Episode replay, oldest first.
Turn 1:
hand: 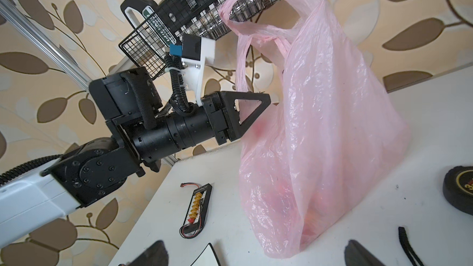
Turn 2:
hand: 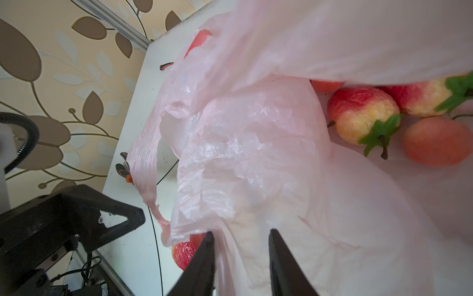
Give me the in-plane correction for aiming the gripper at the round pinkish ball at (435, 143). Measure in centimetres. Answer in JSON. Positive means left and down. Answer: {"left_cm": -16.8, "down_cm": -2.4}
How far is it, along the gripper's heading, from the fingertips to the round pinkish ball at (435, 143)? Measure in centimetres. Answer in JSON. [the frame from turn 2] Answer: {"value_cm": 6.4}
